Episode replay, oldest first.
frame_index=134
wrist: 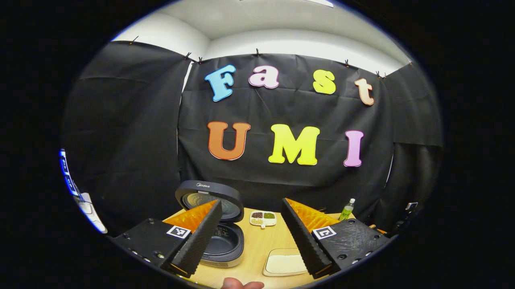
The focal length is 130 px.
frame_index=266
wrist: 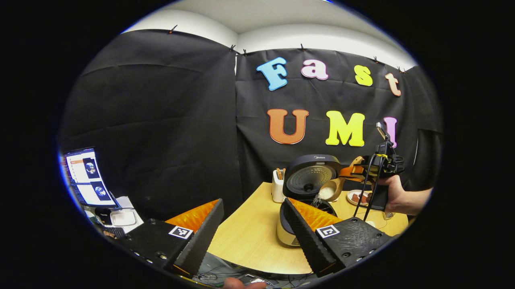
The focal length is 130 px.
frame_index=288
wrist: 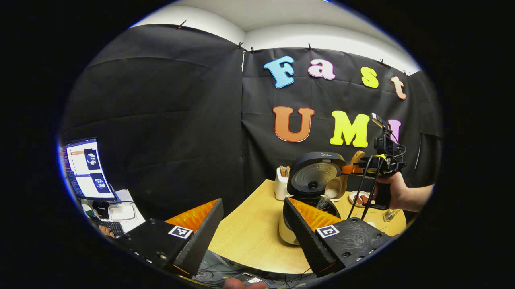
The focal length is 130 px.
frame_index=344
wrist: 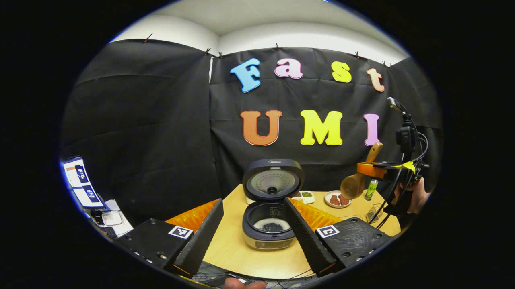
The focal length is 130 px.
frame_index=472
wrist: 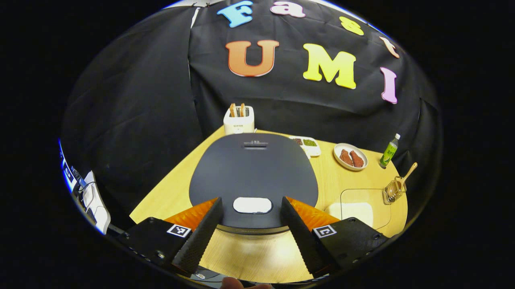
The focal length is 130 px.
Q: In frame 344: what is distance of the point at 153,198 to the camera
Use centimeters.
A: 55.7
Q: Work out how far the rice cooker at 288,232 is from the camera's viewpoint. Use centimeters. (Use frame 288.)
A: 32.0
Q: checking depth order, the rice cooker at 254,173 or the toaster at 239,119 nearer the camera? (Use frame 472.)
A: rice cooker
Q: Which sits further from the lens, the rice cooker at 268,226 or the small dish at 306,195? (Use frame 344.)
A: small dish
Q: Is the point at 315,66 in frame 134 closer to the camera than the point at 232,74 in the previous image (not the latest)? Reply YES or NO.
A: YES
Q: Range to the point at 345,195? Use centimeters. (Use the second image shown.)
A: 64.9
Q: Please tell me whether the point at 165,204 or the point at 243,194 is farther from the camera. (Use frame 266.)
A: point at 243,194
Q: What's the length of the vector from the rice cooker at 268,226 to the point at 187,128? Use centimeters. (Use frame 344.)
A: 83.5
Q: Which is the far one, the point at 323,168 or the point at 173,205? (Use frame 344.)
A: point at 323,168
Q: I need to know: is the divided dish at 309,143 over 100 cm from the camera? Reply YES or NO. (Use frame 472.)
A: NO
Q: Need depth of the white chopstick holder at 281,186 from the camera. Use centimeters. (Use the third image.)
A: 65.4
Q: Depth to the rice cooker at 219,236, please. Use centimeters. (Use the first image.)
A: 38.0
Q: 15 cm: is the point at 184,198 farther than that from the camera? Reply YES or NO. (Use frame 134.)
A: YES
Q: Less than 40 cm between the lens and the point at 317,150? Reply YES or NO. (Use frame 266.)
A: NO
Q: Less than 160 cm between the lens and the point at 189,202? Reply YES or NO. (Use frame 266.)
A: YES
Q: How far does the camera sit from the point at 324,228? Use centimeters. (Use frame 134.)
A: 6.4
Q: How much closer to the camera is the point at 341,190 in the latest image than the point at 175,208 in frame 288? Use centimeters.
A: 26.8
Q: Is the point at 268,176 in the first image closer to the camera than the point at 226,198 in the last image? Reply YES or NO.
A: NO
